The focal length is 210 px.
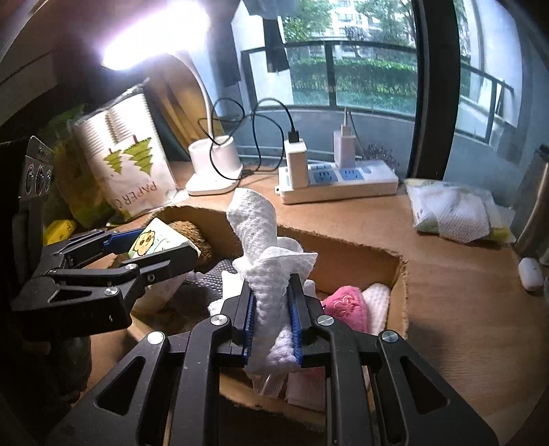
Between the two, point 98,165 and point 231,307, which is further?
point 98,165

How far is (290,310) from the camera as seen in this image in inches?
3.67

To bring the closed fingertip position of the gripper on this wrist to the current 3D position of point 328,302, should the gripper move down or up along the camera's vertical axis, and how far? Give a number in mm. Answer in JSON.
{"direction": "down", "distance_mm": 21}

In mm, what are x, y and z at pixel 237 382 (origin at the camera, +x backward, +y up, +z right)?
(-137, -130, -27)

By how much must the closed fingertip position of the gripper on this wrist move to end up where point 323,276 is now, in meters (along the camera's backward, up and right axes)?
(-0.052, -0.010, 0.046)

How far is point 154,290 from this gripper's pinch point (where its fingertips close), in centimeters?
10.3

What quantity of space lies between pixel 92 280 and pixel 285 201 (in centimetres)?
26.4

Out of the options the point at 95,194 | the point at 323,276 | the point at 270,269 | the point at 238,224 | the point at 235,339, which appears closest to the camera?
the point at 235,339

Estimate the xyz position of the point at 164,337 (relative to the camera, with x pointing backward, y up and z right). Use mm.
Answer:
(-64, -43, -41)

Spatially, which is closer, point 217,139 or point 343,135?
point 343,135

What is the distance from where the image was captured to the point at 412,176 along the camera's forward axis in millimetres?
370

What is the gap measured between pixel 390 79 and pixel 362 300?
1.419 feet

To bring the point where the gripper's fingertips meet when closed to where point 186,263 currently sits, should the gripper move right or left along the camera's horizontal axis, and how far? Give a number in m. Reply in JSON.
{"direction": "left", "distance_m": 0.059}

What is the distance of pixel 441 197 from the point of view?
0.730 ft

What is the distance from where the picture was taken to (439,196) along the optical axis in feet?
0.742

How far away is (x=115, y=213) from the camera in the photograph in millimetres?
364

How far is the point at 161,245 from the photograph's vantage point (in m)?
0.140

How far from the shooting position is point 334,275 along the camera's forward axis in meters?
0.175

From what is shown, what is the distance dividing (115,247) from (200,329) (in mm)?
139

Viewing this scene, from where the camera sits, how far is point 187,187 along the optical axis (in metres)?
0.370

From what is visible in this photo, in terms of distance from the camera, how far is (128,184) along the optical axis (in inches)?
11.63

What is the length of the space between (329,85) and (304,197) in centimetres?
29.2

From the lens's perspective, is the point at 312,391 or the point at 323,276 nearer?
the point at 312,391

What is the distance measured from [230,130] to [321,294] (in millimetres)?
350

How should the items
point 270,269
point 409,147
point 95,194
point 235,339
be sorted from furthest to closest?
point 409,147, point 95,194, point 270,269, point 235,339

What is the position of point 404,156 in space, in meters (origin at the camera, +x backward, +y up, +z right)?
(-0.398, 0.156, 0.305)

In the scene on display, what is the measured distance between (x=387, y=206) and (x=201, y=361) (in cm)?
30.3
